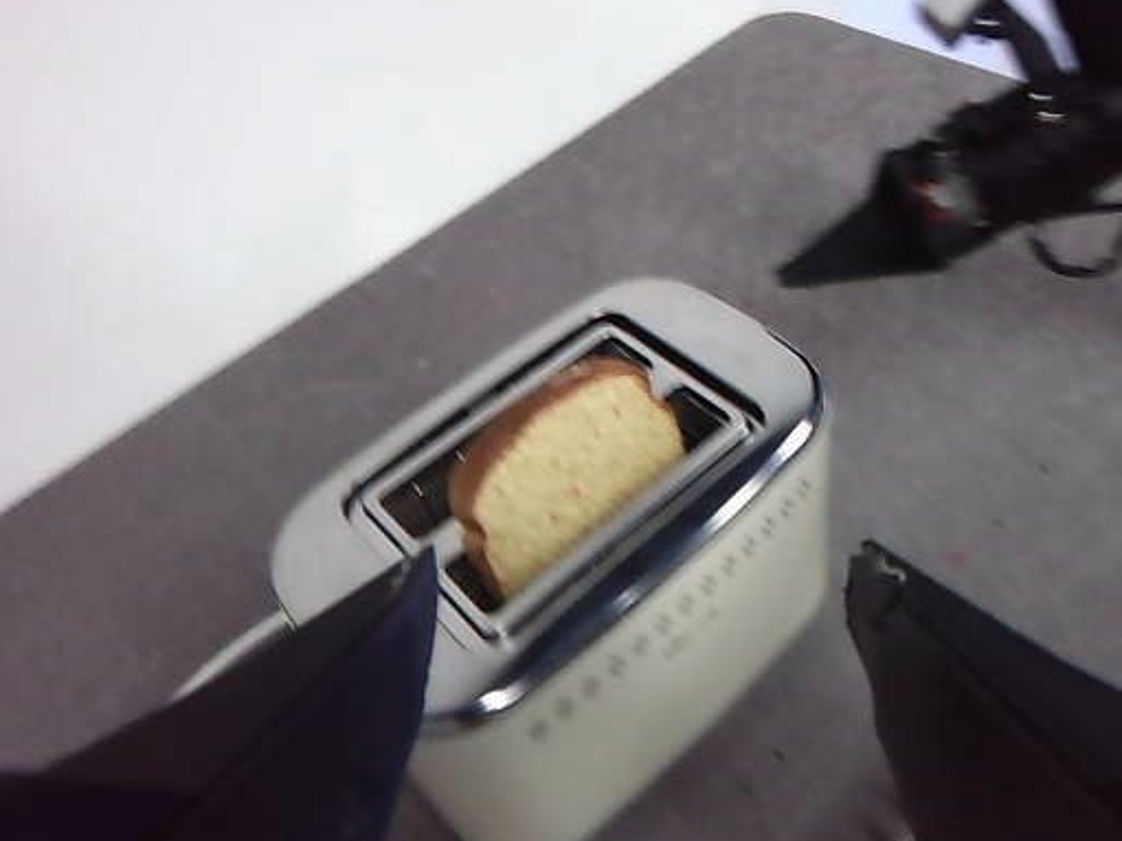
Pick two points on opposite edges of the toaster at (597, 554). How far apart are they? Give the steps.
Physical size ~ 21.6 cm
Endpoints: (463, 378), (720, 715)
Apparent size = sqrt((720 - 463)**2 + (715 - 378)**2) = 424 px
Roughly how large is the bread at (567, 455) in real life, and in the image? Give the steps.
Physical size ~ 9.9 cm
Endpoints: (465, 539), (649, 389)
Apparent size = sqrt((649 - 465)**2 + (539 - 389)**2) = 237 px
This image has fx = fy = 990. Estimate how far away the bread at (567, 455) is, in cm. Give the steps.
Distance = focal length * physical size / apparent size = 990 * 9.9 / 237 = 41.4 cm
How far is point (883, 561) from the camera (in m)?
0.126
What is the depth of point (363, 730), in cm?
10.5
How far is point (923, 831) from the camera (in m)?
0.111
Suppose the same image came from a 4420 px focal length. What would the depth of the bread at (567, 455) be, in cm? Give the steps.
Distance = focal length * physical size / apparent size = 4420 * 9.9 / 237 = 184.6 cm
